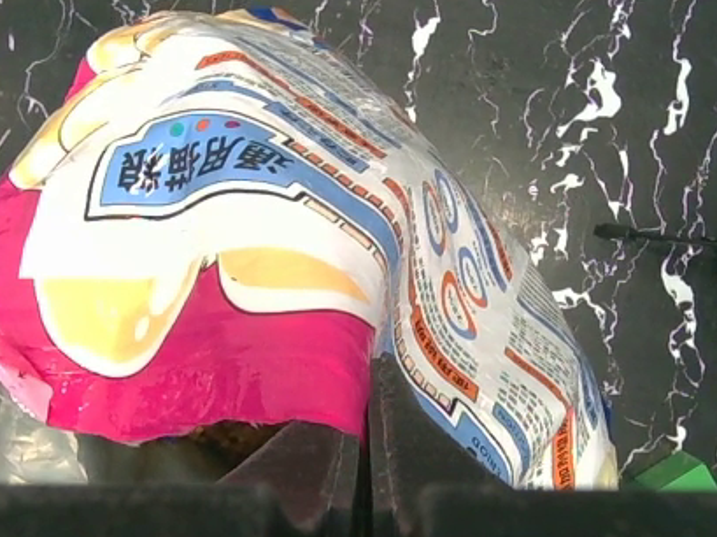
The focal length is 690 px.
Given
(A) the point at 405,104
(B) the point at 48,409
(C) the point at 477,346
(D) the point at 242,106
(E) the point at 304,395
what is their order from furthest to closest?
(A) the point at 405,104
(C) the point at 477,346
(D) the point at 242,106
(B) the point at 48,409
(E) the point at 304,395

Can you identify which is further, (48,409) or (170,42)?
(170,42)

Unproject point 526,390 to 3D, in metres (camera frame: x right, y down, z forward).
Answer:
(0.054, 0.039, 0.217)

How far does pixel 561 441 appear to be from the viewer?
228mm

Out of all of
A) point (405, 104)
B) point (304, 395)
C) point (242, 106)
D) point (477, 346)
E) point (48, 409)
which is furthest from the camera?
point (405, 104)

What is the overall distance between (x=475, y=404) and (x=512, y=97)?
0.313 meters

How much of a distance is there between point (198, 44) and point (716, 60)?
38.9 cm

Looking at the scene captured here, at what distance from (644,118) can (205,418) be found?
0.417m

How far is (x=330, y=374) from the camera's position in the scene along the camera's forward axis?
4.84 inches

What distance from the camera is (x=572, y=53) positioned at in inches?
17.97

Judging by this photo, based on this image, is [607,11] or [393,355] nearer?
[393,355]

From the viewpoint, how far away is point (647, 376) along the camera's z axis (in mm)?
459

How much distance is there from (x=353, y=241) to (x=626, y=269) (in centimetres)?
35.5

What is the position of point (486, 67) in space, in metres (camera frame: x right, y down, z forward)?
(0.085, -0.133, 0.455)

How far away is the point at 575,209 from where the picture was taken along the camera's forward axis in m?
0.457

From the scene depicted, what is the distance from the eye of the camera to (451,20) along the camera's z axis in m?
0.454

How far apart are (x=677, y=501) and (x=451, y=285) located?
0.581ft

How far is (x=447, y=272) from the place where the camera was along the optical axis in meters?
0.211

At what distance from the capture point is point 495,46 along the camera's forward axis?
17.92 inches

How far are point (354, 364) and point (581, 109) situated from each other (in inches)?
15.03

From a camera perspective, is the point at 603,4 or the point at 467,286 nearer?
the point at 467,286

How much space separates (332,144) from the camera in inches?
7.02

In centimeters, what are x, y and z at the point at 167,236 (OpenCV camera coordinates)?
(-4.4, -0.7, 15.8)
